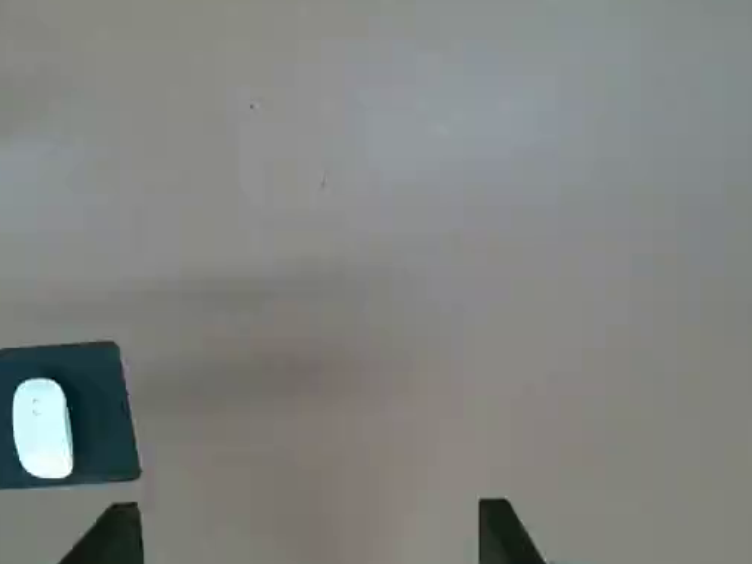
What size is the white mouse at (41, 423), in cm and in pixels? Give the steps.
Actual size ≈ 11.1 cm
Edge pixels: (38, 378), (46, 478)
Size in the image = √((46 - 38)² + (478 - 378)²) = 100 px
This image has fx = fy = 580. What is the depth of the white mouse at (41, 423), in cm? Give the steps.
Distance = focal length × actual size / size in the image = 580 × 11.1 / 100 = 64.4 cm
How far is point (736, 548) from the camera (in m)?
0.65
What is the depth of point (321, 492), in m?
0.65
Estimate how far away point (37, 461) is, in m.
0.61
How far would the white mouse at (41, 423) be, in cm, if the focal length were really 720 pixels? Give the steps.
Distance = focal length × actual size / size in the image = 720 × 11.1 / 100 = 79.9 cm
